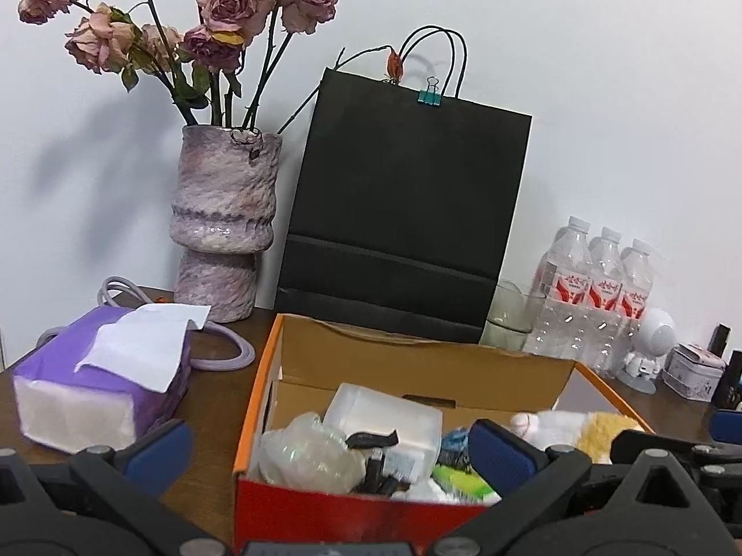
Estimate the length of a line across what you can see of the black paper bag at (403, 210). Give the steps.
Real span ≈ 25.0 cm
Edge pixels: (296, 188), (508, 233)
Apparent span = sqrt((508 - 296)^2 + (233 - 188)^2) = 217 px
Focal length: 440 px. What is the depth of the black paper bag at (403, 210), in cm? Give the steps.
Distance from the camera = focal length * real span / apparent span = 440 * 25.0 / 217 = 50.7 cm
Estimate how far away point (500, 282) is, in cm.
60.8
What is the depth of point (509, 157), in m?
0.447
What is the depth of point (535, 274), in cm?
60.8
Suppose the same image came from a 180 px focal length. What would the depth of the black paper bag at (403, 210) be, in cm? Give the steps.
Distance from the camera = focal length * real span / apparent span = 180 * 25.0 / 217 = 20.7 cm
